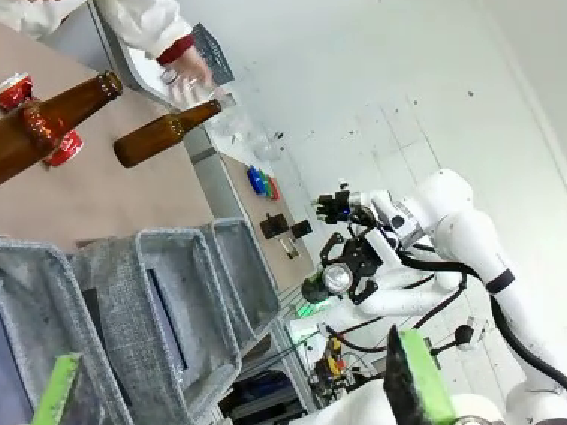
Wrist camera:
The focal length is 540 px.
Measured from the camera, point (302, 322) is 2.26 meters away.
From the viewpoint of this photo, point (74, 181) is 0.70 meters away.
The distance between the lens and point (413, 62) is 3.67 meters.
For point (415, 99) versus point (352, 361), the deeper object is point (415, 99).
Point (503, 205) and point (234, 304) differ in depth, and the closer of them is point (234, 304).
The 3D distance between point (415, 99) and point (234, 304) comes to 3.12 meters.
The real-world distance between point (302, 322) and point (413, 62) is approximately 2.24 meters.
